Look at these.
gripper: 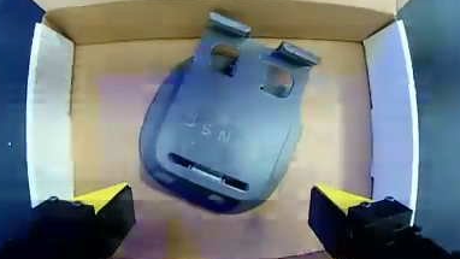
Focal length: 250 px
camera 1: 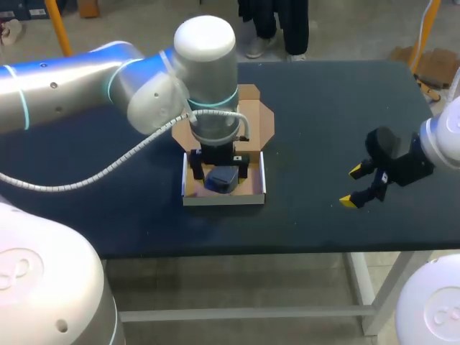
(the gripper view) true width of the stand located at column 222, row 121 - 73 mm
